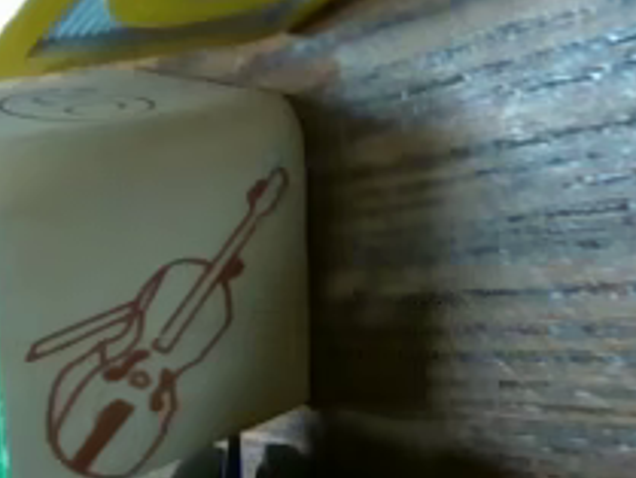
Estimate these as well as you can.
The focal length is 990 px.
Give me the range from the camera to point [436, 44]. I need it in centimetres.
7.2
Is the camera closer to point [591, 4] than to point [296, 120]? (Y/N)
Y
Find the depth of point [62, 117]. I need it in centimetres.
7.7
